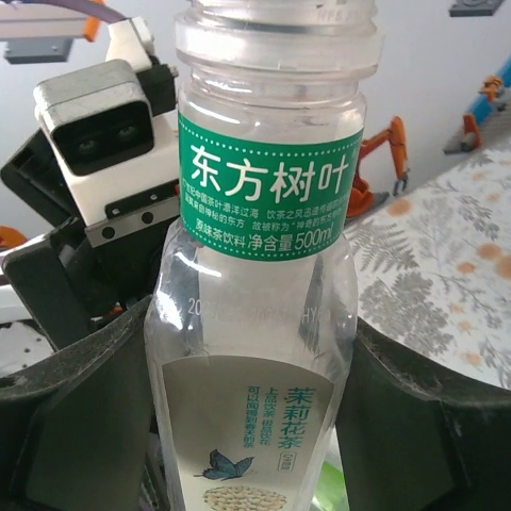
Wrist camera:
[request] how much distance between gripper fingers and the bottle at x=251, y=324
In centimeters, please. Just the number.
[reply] 5.1
